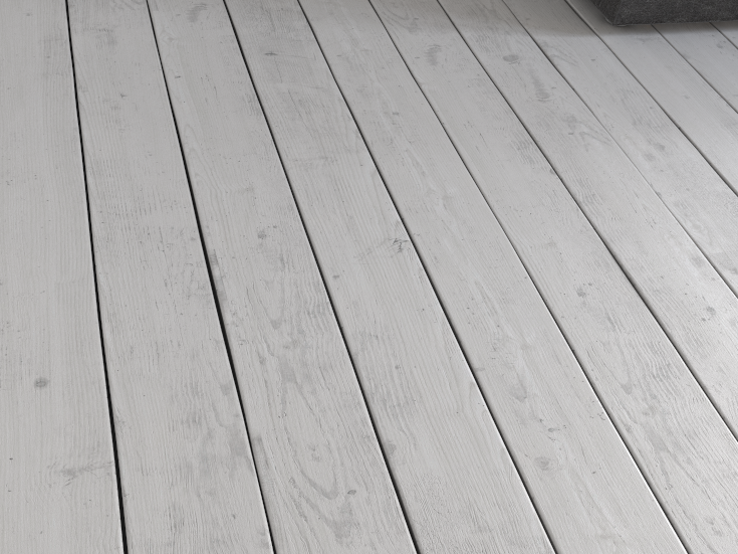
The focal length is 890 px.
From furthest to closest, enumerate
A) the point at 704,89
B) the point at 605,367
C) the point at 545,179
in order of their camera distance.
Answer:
the point at 704,89 > the point at 545,179 > the point at 605,367

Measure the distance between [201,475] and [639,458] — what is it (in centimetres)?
61

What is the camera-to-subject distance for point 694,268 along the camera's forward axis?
157 cm

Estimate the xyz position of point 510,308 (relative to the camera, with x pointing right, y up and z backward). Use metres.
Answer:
(0.23, -0.05, -1.44)

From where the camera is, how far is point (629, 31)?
7.11 ft

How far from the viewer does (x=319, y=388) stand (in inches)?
50.2

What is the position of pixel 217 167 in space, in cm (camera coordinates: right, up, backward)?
(-27, 20, -159)

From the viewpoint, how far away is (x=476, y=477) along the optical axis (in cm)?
121

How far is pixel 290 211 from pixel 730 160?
36.8 inches

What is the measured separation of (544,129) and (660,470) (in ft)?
2.60

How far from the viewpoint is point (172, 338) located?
4.28 ft

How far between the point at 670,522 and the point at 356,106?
979 mm

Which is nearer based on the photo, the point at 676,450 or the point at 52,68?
the point at 676,450

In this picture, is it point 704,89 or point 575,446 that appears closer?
point 575,446

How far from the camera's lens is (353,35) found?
198 centimetres

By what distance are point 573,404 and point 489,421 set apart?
0.45ft

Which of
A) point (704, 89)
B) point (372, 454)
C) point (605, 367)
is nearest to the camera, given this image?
point (372, 454)

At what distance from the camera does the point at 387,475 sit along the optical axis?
119cm

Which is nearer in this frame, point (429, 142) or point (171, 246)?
point (171, 246)

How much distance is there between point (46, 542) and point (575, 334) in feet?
2.71

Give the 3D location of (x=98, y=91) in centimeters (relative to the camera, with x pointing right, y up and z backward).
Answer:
(-52, 36, -170)

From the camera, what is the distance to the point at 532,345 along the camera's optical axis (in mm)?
1393

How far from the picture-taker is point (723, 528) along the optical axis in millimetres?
1211
